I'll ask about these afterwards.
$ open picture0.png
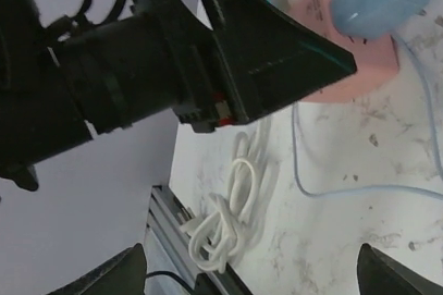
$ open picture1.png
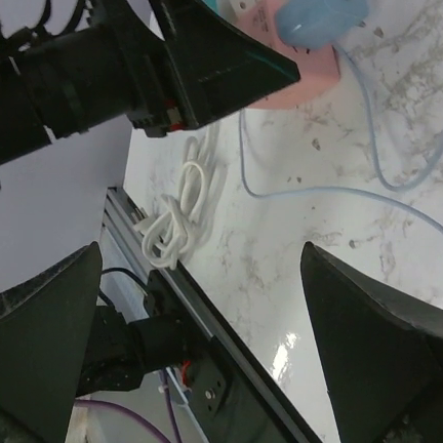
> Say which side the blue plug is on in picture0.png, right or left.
Right
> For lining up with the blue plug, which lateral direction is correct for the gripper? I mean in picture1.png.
Right
